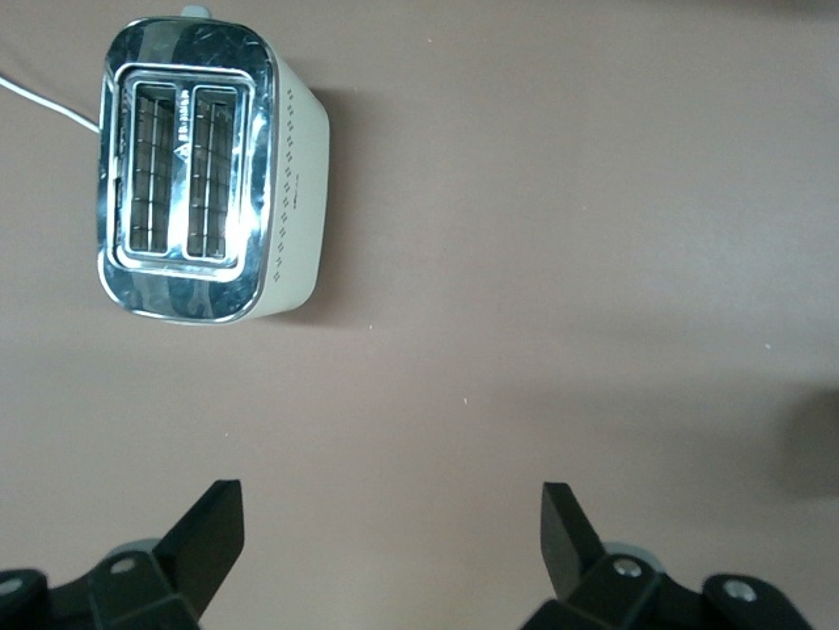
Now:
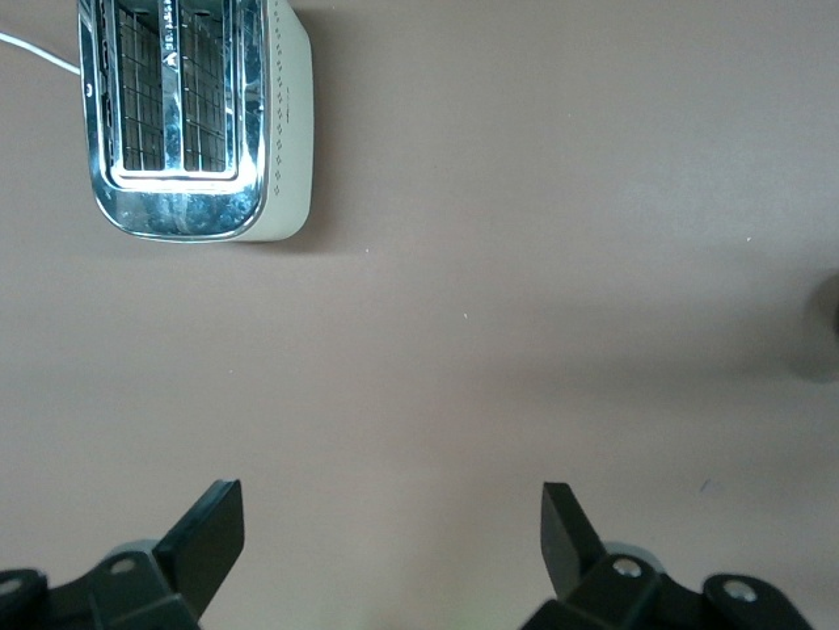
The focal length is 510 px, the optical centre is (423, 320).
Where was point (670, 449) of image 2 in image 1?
[674, 560]
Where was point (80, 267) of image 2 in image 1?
[92, 320]
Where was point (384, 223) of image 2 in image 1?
[390, 302]
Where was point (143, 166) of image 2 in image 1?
[150, 244]
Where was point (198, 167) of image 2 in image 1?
[202, 249]
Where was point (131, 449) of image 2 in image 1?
[123, 503]
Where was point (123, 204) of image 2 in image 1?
[125, 283]
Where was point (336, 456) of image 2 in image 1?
[323, 531]
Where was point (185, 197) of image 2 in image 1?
[184, 281]
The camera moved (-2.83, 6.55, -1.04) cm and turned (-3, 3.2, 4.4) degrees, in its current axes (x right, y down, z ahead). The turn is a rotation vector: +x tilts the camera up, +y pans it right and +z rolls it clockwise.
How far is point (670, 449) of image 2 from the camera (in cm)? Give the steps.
Same point in image 1: (674, 560)
Lens distortion: small
With the camera's turn undone = (674, 560) rotated by (3, -3.2, -4.4) degrees = (650, 505)
Parallax in y = 505 - 449 = 56 px
Pixels from centre = 505 - 320 = 185 px
Depth = (focal length * move down - pixels from centre * move ahead) / parallax = (510 * 6.55 - 185 * (-1.04)) / 56 = (3340.5 - (-192.4)) / 56 = 3532.9 / 56 = 63.1 cm
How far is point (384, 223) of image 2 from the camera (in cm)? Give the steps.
Same point in image 1: (390, 302)
Lens distortion: small
With the camera's turn undone = (390, 302) rotated by (3, -3.2, -4.4) degrees = (359, 279)
Parallax in y = 279 - 223 = 56 px
Pixels from centre = 279 - 320 = -41 px
Depth = (focal length * move down - pixels from centre * move ahead) / parallax = (510 * 6.55 - (-41) * (-1.04)) / 56 = (3340.5 - 42.64) / 56 = 3297.86 / 56 = 58.9 cm
